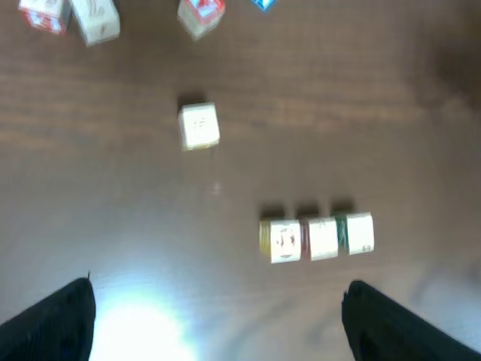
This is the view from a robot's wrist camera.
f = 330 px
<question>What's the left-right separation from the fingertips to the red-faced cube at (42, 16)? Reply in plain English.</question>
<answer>Close to 14.2 cm left.</answer>
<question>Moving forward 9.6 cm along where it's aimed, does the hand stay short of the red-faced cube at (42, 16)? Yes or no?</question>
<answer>yes</answer>
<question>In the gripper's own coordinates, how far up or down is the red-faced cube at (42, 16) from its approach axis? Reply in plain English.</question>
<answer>I'd say 7.7 cm up.</answer>
